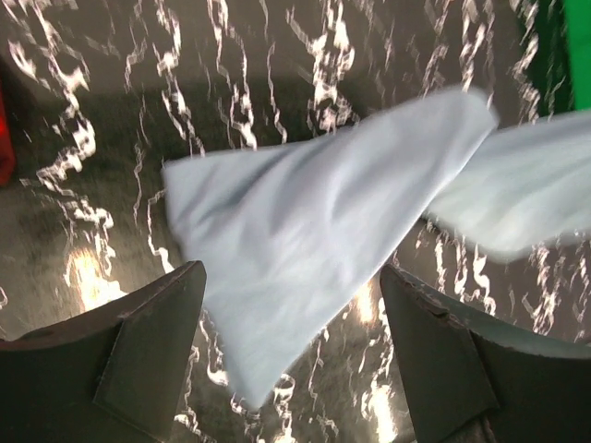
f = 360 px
Looking at this photo, is the spot at (561, 83) or the spot at (119, 251) farther from where the picture was taken?

spot at (561, 83)

At what distance from the camera does the spot at (223, 15) appear in centimeters?

35.6

What depth does the camera see the spot at (308, 175) at in centimeters?

35.5

how far away is the spot at (27, 173) from the camera in this shot
Use centimeters.

30.4

The spot at (105, 234) is less than 10 centimeters from camera, true?

No

